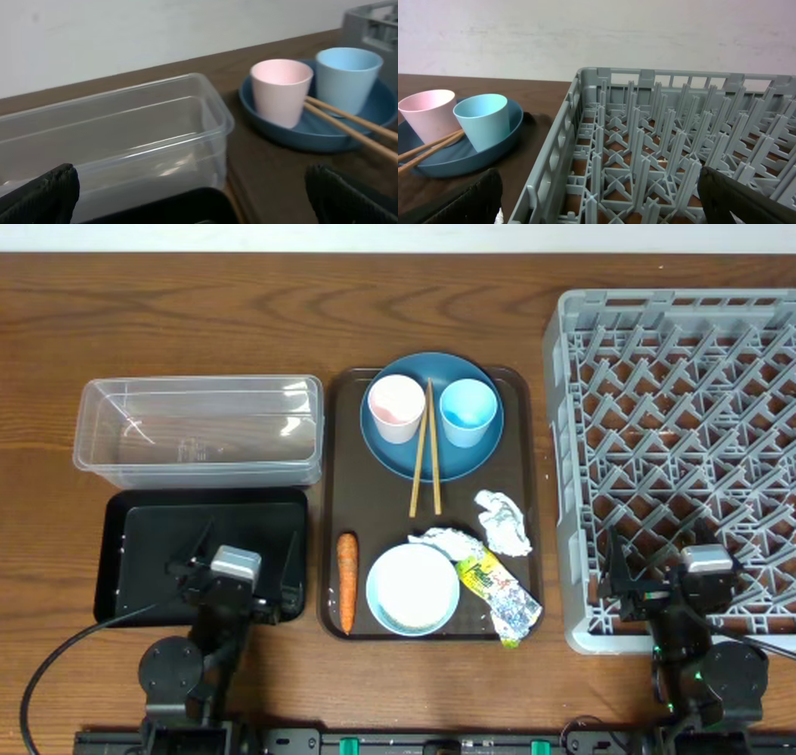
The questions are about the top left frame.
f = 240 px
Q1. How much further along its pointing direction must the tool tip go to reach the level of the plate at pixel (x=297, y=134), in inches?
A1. Approximately 6 in.

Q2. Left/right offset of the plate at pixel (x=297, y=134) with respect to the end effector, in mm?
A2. My estimate is 126 mm right.

